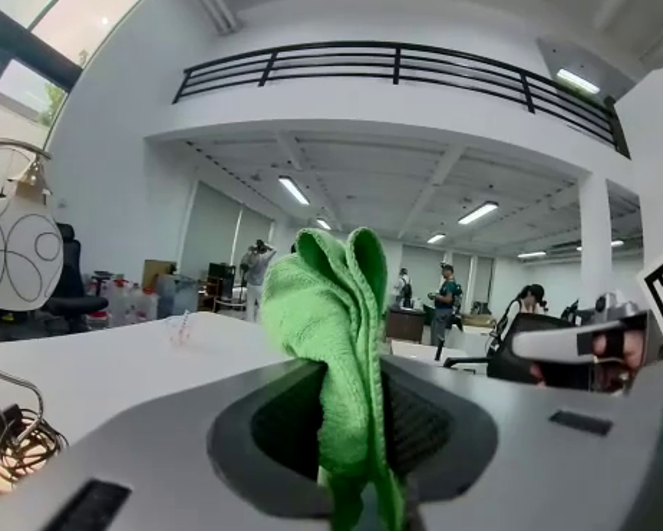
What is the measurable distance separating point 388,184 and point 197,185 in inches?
132.12

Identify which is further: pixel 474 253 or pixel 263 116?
pixel 474 253

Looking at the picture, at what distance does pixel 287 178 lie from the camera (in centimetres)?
311.6

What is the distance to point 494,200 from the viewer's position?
305.9 cm

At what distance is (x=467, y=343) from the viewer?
353.2 centimetres

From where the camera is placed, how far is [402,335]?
4.477 metres

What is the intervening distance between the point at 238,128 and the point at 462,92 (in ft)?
8.019

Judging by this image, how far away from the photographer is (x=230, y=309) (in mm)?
3953

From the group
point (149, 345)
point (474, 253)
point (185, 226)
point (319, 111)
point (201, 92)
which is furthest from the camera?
point (474, 253)

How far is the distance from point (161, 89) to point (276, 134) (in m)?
2.038

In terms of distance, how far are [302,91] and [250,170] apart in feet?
7.556

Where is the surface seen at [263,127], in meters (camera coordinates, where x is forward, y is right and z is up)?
(1.919, -0.711, 1.408)

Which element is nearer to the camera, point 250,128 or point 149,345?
point 149,345

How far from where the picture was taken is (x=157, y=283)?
2812 mm

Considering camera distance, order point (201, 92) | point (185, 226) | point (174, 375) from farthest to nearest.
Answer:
point (185, 226) → point (201, 92) → point (174, 375)

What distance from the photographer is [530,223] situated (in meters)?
3.596

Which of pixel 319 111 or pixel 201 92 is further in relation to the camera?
pixel 201 92

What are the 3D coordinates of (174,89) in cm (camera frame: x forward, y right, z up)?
(221.9, -237.1, 255.3)

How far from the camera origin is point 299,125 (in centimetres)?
184.8

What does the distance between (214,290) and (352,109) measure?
385.7cm

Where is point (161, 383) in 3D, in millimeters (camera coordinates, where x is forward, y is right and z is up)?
(411, -403, -287)

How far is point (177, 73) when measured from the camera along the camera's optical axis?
2.132 m

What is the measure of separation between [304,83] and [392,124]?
1009 millimetres
